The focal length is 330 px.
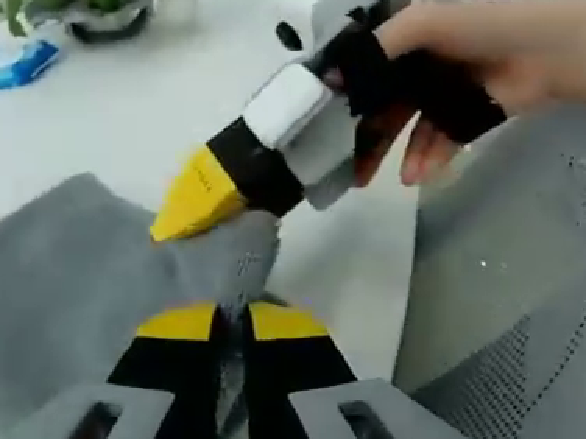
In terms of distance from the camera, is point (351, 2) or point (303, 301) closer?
point (351, 2)

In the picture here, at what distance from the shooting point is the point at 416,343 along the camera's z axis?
19.3 centimetres

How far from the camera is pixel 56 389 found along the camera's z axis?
0.107 m

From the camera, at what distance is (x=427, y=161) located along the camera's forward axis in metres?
0.166

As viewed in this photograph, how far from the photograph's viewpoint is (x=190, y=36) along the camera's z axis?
0.493 metres

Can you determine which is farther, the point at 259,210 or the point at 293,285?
the point at 293,285

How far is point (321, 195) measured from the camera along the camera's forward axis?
0.572 ft

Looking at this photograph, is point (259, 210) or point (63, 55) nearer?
point (259, 210)

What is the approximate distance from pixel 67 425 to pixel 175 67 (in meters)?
0.455

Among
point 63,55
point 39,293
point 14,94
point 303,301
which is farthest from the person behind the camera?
point 63,55

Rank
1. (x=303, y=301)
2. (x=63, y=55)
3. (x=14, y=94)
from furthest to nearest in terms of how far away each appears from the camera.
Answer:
(x=63, y=55) > (x=14, y=94) > (x=303, y=301)

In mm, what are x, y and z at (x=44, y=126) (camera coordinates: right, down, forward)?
(-272, -95, 279)

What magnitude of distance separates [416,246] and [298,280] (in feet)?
0.343

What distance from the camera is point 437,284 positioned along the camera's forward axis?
22.0cm

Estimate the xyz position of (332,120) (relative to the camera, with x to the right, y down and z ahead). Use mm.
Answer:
(18, -41, 136)

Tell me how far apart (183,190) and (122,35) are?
0.509 metres

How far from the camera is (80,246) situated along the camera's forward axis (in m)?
0.155

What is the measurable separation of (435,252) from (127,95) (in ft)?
1.200

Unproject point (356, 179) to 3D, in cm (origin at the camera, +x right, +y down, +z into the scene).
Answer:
(3.6, -2.2, 18.6)

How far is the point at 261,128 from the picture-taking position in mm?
127

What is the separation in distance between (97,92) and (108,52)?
0.502 ft

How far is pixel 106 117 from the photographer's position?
0.304 metres

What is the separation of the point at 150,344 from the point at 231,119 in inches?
11.31
